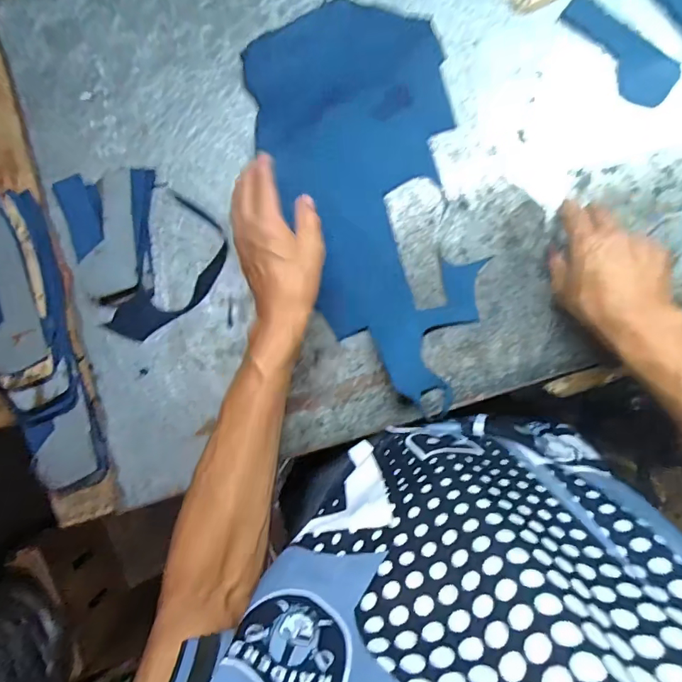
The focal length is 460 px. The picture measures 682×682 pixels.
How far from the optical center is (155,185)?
0.499 meters

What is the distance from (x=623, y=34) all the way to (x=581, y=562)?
1.718ft

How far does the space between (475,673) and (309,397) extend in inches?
11.90

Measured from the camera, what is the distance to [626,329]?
14.92 inches

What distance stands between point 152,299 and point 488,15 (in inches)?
18.62

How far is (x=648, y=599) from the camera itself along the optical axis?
23.7 cm

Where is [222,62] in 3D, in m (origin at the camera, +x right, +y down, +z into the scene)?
(-0.132, -0.309, 0.509)

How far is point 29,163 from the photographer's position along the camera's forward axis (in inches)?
19.88

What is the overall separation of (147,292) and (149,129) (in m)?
0.185

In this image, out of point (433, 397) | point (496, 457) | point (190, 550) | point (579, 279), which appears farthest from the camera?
point (433, 397)

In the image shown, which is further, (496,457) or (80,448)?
(80,448)

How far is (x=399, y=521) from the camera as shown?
307 millimetres

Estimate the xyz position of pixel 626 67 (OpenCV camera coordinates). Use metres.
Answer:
(0.296, -0.285, 0.491)

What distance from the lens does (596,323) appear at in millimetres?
397

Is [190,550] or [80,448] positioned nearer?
[190,550]

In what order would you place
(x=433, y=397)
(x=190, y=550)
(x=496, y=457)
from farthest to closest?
(x=433, y=397), (x=496, y=457), (x=190, y=550)

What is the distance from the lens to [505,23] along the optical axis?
501mm

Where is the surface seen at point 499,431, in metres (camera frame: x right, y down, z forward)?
(0.163, 0.094, 0.478)

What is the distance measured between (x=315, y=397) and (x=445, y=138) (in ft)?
1.012

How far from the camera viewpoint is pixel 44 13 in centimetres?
50.3

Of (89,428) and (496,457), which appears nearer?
(496,457)

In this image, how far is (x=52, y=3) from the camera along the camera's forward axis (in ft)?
1.653

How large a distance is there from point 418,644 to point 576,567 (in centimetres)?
9.9
